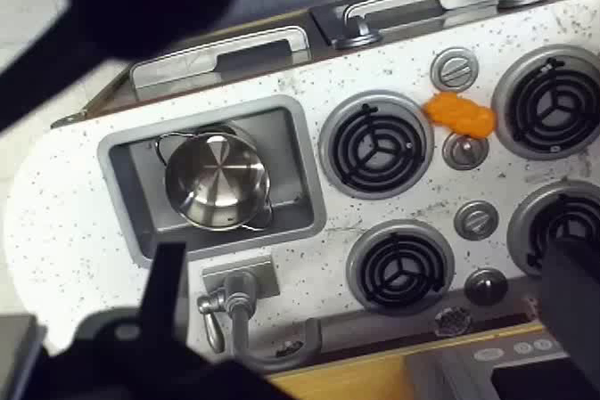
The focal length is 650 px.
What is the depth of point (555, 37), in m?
0.72
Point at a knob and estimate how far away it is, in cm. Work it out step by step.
Position in the image: (455, 69)
Edges: (431, 70), (478, 70)
Apparent size = 478 − 431 = 47 px
Physical size ≈ 5.2 cm
Distance from the camera = focal length × physical size ÷ apparent size = 650 × 5.2 ÷ 47 = 71.9 cm
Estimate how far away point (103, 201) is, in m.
0.82
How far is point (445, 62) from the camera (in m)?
0.74
